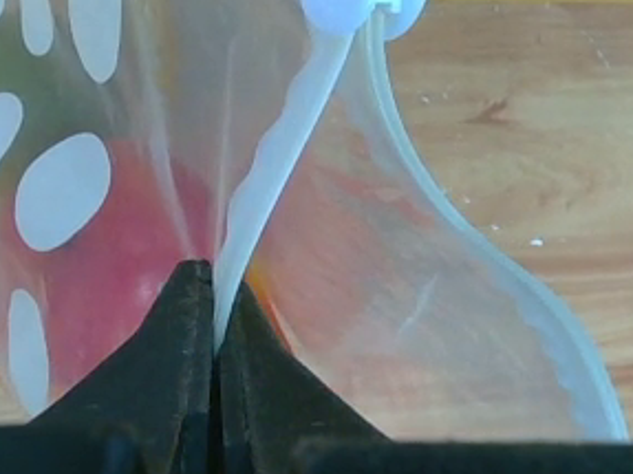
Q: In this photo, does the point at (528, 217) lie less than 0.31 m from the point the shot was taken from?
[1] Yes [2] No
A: 2
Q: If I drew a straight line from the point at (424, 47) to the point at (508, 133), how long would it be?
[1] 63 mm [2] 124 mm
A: 1
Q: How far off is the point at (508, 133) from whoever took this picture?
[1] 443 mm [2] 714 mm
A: 1
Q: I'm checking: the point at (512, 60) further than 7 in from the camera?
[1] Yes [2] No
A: 1
